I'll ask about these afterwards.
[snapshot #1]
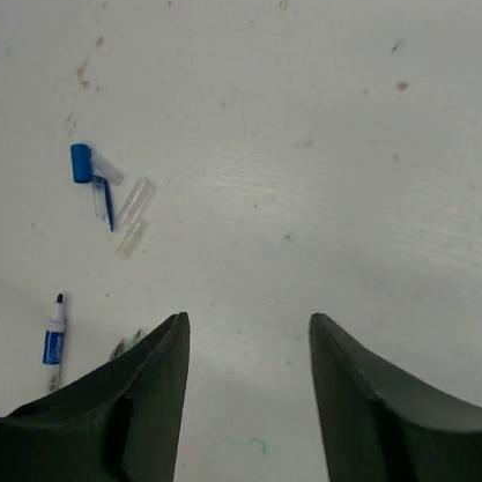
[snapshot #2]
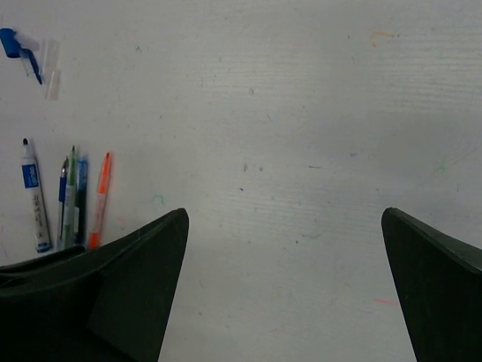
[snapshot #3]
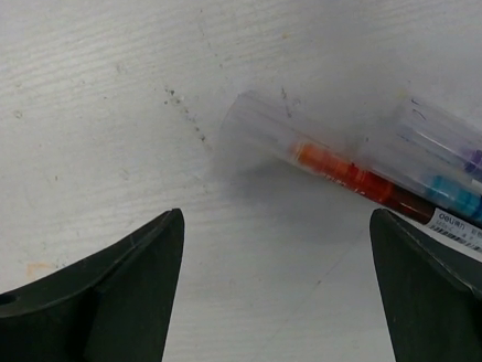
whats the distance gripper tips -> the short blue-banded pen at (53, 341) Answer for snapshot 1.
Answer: 28.4 cm.
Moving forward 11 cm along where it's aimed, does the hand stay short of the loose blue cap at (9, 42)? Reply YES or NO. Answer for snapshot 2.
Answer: YES.
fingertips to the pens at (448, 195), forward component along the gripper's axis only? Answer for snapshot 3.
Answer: 0.8 cm.
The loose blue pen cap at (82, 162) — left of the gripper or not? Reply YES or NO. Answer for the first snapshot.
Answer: YES.
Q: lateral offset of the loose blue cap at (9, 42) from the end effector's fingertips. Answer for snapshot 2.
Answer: Left 31.6 cm.
